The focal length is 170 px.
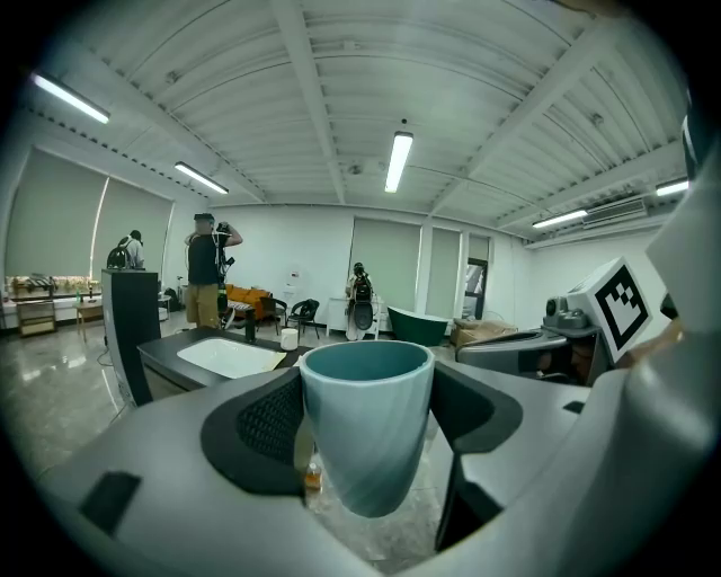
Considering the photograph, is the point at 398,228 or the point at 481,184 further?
the point at 398,228

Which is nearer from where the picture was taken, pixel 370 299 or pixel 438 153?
pixel 438 153

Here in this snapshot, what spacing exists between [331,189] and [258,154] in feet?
5.077

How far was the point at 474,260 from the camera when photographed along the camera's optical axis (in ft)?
12.263

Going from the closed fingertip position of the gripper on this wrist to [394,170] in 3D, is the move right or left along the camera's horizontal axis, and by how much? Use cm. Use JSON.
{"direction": "right", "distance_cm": 40.6}

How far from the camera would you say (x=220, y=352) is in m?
0.667

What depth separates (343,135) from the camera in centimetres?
171.1

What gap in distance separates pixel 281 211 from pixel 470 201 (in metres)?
4.082

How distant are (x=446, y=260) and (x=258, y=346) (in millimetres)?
3940

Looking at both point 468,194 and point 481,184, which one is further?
point 468,194

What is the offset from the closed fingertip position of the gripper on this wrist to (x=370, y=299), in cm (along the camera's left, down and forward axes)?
(-12.5, 18.1, 263.2)

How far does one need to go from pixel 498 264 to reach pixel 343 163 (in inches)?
162.01

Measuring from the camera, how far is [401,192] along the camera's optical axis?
3.035 metres

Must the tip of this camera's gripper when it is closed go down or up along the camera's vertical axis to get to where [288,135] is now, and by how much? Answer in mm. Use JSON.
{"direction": "up", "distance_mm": 1994}

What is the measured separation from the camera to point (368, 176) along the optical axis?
2.639 metres

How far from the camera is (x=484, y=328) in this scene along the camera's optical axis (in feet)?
8.348

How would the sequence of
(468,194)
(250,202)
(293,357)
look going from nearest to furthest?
(293,357) < (468,194) < (250,202)

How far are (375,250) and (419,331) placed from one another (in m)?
1.944

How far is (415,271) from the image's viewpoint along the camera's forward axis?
3720mm

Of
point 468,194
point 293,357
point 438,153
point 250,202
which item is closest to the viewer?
point 293,357

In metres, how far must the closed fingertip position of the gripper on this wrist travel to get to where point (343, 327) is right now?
3.079

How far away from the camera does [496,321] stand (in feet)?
8.116

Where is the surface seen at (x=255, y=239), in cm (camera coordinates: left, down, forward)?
(249.4, -106.1, 352.3)

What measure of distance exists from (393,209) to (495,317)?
3.549 meters

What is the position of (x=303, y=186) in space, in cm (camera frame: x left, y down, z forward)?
(117.9, -199.3, 306.0)

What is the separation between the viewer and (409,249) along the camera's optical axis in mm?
3716

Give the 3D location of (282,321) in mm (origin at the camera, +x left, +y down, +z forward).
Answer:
(1642, 764, 3270)
